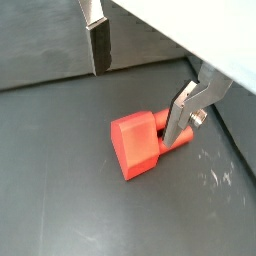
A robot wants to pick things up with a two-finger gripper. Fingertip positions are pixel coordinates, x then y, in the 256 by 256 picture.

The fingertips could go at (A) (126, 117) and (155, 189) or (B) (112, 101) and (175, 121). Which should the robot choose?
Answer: A

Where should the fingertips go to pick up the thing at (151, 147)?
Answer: [[102, 138], [167, 144]]

